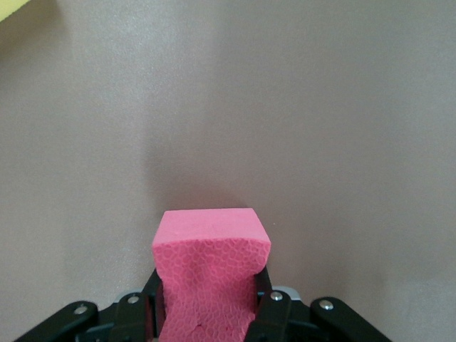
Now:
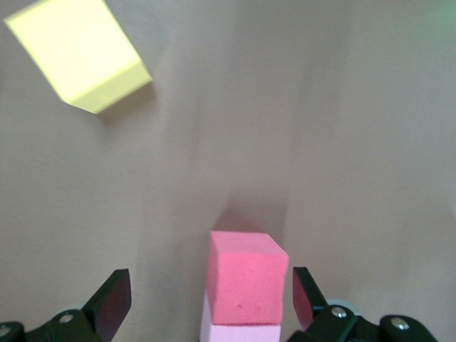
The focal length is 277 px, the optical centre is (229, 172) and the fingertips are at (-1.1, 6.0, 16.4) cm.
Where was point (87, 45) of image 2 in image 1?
out of view
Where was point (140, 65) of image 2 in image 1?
out of view
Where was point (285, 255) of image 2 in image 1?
[265, 238]
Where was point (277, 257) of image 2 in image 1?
[254, 241]
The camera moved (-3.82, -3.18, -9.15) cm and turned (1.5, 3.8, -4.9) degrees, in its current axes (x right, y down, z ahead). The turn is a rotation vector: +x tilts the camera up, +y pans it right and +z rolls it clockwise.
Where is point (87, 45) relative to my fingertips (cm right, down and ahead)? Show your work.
Same point in image 1: out of view, so can't triangulate
Estimated depth: about 18.4 cm
Right of the camera: about -9.5 cm
Down from the camera: about -8.6 cm
From the fingertips = (right, down, depth) - fingertips = (-9.5, -8.6, 18.4) - (-1.1, 6.0, 16.4) = (-8.4, -14.6, 2.0) cm
If I closed now, would that point be between the fingertips? no
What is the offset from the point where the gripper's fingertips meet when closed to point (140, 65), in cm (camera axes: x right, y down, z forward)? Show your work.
Same point in image 1: out of view, so can't triangulate
Estimated depth: about 19.9 cm
Right of the camera: about -6.5 cm
Down from the camera: about -7.8 cm
From the fingertips = (right, down, depth) - fingertips = (-6.5, -7.8, 19.9) - (-1.1, 6.0, 16.4) = (-5.4, -13.8, 3.5) cm
If I closed now, would that point be between the fingertips? no
